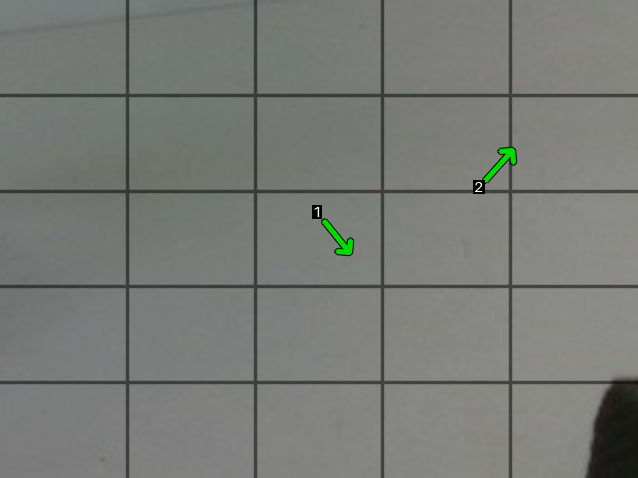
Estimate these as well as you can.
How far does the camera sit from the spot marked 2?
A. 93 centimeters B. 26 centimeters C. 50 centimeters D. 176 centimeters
C. 50 centimeters
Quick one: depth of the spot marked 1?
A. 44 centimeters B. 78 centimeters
A. 44 centimeters
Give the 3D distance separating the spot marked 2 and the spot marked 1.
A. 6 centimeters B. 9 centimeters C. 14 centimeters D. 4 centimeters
B. 9 centimeters
